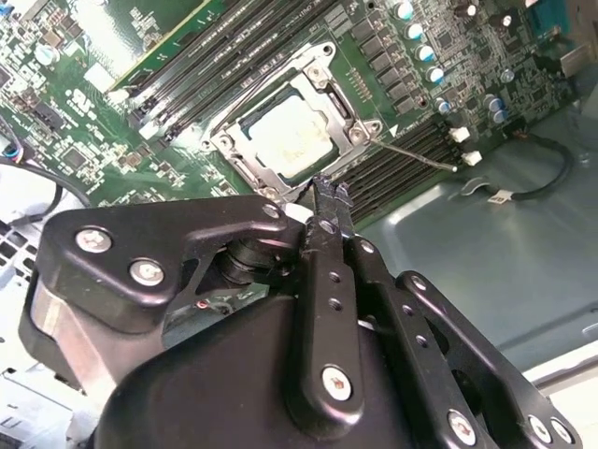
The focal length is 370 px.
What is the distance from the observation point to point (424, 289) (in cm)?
11.4

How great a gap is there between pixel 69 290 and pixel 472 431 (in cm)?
7.6

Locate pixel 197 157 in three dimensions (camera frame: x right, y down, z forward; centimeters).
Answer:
(-6.5, -4.3, 24.2)

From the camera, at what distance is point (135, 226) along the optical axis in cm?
7.9

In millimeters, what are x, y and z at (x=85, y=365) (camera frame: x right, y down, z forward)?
(-38, 25, 65)

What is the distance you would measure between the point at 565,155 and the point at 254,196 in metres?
0.185

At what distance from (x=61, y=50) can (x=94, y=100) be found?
0.098ft

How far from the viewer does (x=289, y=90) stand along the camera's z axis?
8.60 inches

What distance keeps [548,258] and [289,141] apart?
15.4cm

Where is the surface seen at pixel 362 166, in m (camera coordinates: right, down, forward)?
(0.043, -0.038, 0.249)

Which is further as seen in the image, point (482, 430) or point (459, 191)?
point (459, 191)

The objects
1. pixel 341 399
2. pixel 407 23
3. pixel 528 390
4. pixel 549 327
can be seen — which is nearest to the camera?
pixel 341 399

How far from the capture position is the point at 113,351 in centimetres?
6.4

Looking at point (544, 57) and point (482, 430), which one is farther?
point (544, 57)

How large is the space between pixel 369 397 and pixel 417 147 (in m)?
0.202

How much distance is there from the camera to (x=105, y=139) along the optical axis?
233mm

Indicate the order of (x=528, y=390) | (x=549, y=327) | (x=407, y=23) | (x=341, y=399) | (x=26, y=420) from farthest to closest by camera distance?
(x=26, y=420), (x=407, y=23), (x=549, y=327), (x=528, y=390), (x=341, y=399)

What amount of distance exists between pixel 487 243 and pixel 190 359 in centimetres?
19.2

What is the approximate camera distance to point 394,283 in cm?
11.3

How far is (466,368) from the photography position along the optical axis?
0.318 feet

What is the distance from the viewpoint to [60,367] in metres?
0.076

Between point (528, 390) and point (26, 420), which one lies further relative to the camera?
point (26, 420)

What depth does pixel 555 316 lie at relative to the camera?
15.8cm
